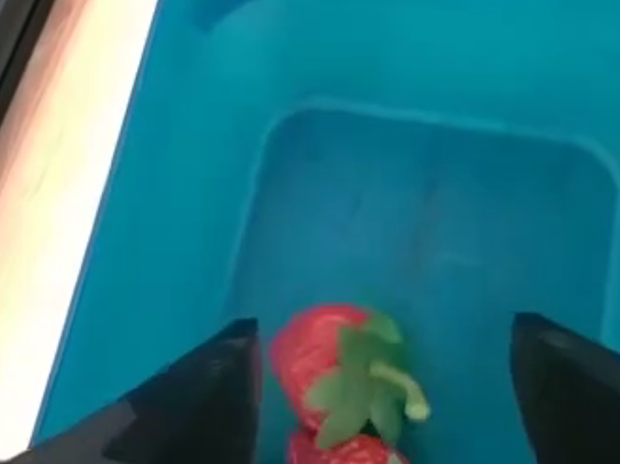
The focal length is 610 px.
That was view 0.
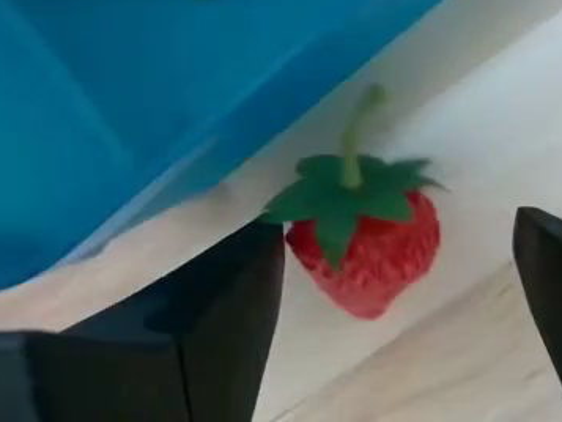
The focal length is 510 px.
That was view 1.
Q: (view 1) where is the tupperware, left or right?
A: left
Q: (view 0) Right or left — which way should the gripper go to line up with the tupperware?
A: right
